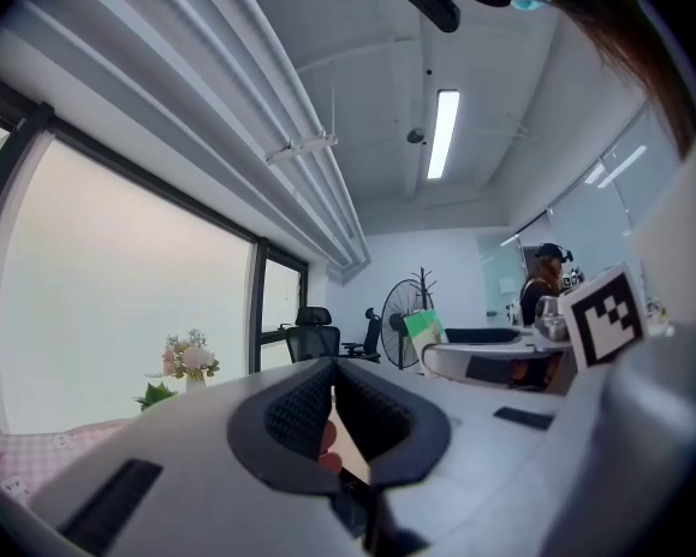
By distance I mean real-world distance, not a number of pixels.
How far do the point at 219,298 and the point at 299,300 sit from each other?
124.1cm

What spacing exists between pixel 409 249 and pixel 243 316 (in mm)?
2799

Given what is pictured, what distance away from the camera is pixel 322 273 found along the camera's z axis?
7.892 ft

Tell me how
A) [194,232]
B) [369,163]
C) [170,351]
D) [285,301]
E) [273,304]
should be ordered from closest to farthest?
[170,351]
[194,232]
[273,304]
[285,301]
[369,163]

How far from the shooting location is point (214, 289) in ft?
3.582

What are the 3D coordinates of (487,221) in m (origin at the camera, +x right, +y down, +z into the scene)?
(2.659, -1.031, 2.932)

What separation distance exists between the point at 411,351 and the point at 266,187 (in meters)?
1.855

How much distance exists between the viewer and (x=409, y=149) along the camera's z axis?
2.152 m

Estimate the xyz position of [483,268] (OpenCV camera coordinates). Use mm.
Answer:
(2369, -144, 2806)

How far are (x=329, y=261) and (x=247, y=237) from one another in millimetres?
1365

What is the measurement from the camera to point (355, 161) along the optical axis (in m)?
2.540

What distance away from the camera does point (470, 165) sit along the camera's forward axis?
8.543 ft

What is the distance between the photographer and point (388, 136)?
2.093m

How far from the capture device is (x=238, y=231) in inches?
49.21

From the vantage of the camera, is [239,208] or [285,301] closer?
[239,208]

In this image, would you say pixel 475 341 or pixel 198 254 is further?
pixel 198 254

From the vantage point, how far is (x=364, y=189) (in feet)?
10.626

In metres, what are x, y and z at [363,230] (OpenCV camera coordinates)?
(0.310, -0.930, 3.439)

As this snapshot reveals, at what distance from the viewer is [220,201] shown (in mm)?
916

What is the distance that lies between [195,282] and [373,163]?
2.855m

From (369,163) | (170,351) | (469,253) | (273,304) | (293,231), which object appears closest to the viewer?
(170,351)

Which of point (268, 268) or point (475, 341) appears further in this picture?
point (268, 268)

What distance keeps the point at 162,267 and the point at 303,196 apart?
107.1cm
